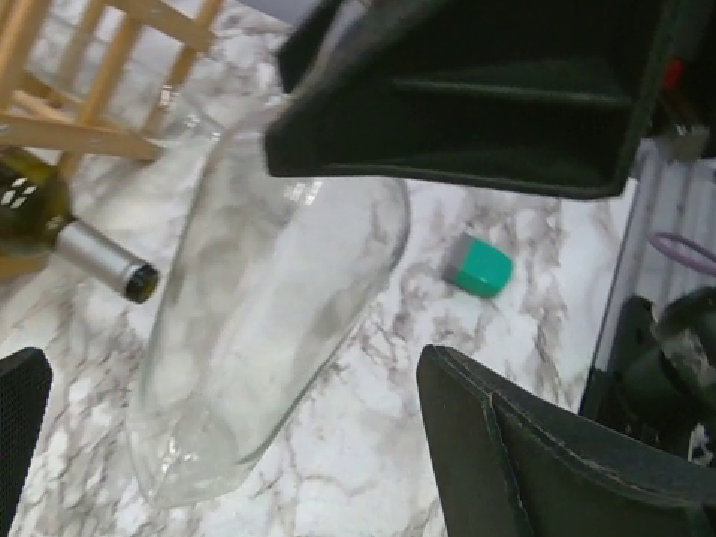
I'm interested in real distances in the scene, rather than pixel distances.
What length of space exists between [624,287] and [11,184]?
528mm

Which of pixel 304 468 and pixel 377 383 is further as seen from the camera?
pixel 377 383

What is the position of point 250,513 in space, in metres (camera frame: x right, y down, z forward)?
(-0.074, 0.168, 0.435)

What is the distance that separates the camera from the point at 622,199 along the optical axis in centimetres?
69.9

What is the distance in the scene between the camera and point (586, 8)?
130 mm

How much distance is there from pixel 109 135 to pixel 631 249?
49.2 centimetres

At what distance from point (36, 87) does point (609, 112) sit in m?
0.539

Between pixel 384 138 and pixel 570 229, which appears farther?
pixel 570 229

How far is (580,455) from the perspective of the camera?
89mm

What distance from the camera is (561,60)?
13.9 centimetres

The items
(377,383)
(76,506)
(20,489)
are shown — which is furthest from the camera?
(377,383)

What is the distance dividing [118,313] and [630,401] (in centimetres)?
41.2

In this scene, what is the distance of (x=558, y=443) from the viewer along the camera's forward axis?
9.4cm

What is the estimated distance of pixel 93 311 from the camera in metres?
0.485

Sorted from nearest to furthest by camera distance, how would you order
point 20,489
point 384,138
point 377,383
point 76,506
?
point 20,489 → point 384,138 → point 76,506 → point 377,383

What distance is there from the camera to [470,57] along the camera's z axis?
13.7 centimetres

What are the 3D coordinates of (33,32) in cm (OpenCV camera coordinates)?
(-19.3, -14.1, 36.2)

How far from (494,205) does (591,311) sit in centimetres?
13.2

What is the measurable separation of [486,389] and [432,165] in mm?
60

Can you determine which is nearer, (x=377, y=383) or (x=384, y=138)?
(x=384, y=138)

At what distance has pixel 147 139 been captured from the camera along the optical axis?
0.542 m

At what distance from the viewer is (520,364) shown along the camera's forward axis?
559 millimetres

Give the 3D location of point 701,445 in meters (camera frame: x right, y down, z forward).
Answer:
(0.262, 0.137, 0.539)
